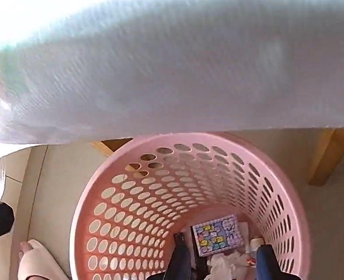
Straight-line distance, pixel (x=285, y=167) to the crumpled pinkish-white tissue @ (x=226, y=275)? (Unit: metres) About 0.211 metres, straight-line.
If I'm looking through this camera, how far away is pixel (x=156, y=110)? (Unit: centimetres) Roughly 6.9 centimetres.
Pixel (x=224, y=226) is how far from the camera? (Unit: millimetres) Approximately 405 millimetres.
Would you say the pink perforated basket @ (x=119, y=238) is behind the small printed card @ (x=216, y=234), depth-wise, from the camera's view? no
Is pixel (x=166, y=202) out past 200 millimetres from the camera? yes
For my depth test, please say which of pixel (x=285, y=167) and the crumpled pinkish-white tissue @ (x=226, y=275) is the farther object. Pixel (x=285, y=167) is farther.
